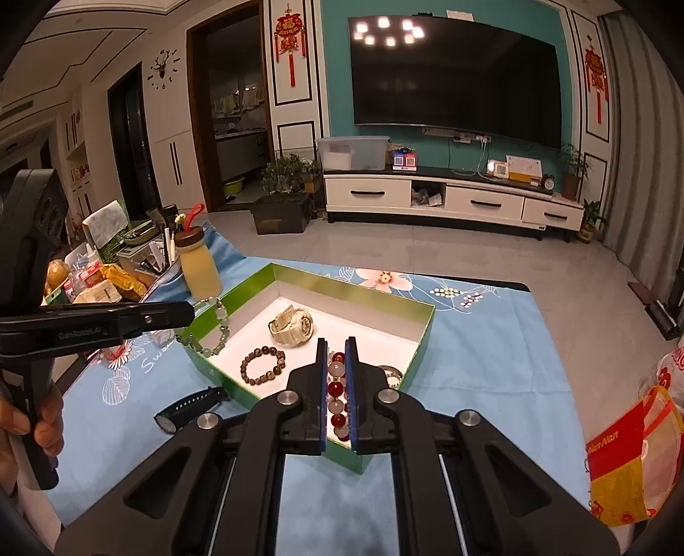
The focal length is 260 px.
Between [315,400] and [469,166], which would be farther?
[469,166]

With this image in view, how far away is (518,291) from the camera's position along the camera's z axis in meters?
0.432

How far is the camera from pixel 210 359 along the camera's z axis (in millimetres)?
347

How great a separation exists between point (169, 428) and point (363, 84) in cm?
209.3

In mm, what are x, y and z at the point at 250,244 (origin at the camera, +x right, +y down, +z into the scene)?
(-610, -234, 1764)

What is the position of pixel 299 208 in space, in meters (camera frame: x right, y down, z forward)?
(-0.261, -0.474, 1.748)

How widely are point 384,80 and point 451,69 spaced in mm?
511

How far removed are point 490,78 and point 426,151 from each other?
83.7 cm

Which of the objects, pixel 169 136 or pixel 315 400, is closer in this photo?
pixel 315 400

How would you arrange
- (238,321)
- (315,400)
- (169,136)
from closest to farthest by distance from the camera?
(315,400) < (238,321) < (169,136)

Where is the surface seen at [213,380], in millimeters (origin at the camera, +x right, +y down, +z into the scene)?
(-164, 135, 301)

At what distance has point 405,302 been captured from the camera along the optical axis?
330 millimetres

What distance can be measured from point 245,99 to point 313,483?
4473mm

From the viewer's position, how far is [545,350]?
0.990 feet

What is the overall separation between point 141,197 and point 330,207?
3.067 metres

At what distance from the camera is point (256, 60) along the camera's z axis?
109.80 inches

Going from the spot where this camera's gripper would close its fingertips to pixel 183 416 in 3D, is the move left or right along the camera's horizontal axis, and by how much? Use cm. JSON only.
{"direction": "left", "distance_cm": 18.6}

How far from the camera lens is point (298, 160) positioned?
1853 millimetres

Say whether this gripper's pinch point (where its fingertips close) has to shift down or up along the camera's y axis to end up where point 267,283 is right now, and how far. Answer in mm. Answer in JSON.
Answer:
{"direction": "up", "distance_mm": 28}

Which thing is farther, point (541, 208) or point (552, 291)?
point (541, 208)

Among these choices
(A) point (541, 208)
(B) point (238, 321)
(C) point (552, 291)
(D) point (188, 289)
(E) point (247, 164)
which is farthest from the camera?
(E) point (247, 164)

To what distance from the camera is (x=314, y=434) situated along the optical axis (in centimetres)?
6.7

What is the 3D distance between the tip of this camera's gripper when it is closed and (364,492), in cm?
18.4

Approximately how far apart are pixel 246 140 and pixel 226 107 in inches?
36.32

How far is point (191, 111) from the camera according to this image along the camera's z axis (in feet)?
6.341

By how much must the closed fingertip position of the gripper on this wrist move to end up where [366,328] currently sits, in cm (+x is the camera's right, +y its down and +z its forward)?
(4.1, 3.8, 25.9)

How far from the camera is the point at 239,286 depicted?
38.3 centimetres
